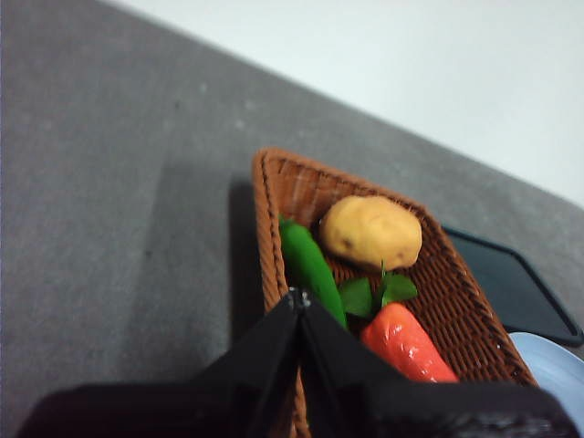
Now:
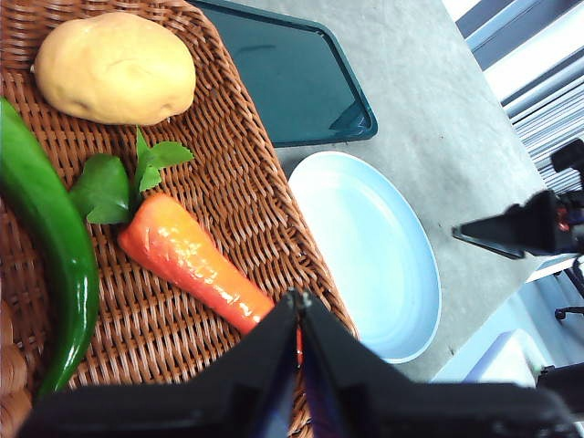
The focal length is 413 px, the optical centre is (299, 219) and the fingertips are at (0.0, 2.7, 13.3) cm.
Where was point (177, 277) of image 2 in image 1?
[407, 368]
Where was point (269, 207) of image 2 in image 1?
[486, 345]
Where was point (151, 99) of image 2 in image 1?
[393, 246]
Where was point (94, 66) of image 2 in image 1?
[362, 217]
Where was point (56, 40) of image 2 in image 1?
[341, 203]
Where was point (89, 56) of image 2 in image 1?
[361, 211]
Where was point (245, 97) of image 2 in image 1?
[461, 260]
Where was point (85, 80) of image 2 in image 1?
[355, 226]
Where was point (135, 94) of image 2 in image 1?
[383, 240]
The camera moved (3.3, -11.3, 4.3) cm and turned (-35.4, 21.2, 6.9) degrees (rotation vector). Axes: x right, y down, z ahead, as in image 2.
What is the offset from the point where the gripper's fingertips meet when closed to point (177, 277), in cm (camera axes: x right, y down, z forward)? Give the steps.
Match in image 1: (407, 368)
Lens distortion: small
Corrected for the turn = (407, 368) rotated by (35.4, -21.2, -6.9) degrees = (247, 97)
Shift in y = 97 − 277 = -180 px
Pixels from centre = 97 − 219 = -122 px
Depth = (focal length × move down − pixels from centre × move ahead) ÷ shift = (413 × (-11.3) − (-122) × 4.3) ÷ (-180) = (-4666.9 − (-524.6)) ÷ (-180) = -4142.3 ÷ (-180) = 23.0 cm
Right of the camera = (x − centre x) × depth ÷ focal length = (177 − 299) × 23.0 ÷ 413 = -6.8 cm
Down from the camera = (y − centre y) × depth ÷ focal length = (277 − 219) × 23.0 ÷ 413 = 3.2 cm
From the fingertips = (right, down, depth) − fingertips = (-6.8, 3.2, 23.0) − (0.0, 2.7, 13.3) = (-6.8, 0.5, 9.7) cm
Between the fingers? no
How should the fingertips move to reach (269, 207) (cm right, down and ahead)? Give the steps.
Match in image 1: (486, 345)
Lens distortion: small
Corrected for the turn = (486, 345) rotated by (35.4, -21.2, -6.9) degrees = (317, 66)
Shift in y = 66 − 207 = -141 px
Pixels from centre = 66 − 219 = -153 px
Depth = (focal length × move down − pixels from centre × move ahead) ÷ shift = (413 × (-11.3) − (-153) × 4.3) ÷ (-141) = (-4666.9 − (-657.9)) ÷ (-141) = -4009 ÷ (-141) = 28.4 cm
Right of the camera = (x − centre x) × depth ÷ focal length = (269 − 299) × 28.4 ÷ 413 = -2.1 cm
Down from the camera = (y − centre y) × depth ÷ focal length = (207 − 219) × 28.4 ÷ 413 = -0.8 cm
From the fingertips = (right, down, depth) − fingertips = (-2.1, -0.8, 28.4) − (0.0, 2.7, 13.3) = (-2.1, -3.5, 15.1) cm
Between the fingers? no
